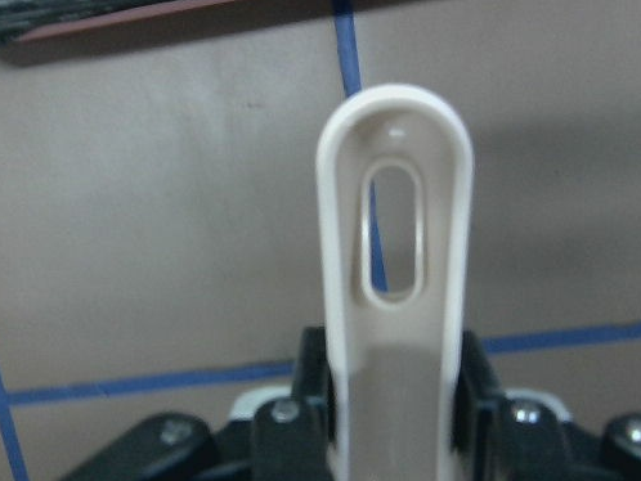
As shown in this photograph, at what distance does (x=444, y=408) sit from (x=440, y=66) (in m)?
0.201

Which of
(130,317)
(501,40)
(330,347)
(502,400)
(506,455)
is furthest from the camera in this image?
(130,317)

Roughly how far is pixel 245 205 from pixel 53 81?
120 millimetres

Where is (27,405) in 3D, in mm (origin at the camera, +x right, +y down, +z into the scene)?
(-172, 97, 356)

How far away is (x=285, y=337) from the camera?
32.9 centimetres

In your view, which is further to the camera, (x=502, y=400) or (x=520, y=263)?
(x=520, y=263)

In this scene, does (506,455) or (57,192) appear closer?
(506,455)

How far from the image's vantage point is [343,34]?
299mm

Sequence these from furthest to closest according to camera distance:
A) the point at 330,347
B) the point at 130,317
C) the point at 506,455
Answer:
1. the point at 130,317
2. the point at 330,347
3. the point at 506,455

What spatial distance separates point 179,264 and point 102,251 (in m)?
0.044

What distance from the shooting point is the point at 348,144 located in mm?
131

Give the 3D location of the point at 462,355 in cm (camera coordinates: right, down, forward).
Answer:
(3.4, 2.7, 14.0)

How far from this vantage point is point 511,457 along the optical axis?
0.094 m

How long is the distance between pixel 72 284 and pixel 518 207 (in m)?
0.245

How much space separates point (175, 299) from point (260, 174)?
84mm

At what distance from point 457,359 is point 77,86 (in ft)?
0.869

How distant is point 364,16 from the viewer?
295 mm

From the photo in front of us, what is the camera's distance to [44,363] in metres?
0.349

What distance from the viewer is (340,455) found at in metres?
0.140

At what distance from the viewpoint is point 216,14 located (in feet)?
0.999

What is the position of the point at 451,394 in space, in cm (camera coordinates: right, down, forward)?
(3.0, 3.6, 13.7)

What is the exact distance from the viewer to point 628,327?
0.308 metres

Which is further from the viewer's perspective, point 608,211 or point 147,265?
point 147,265
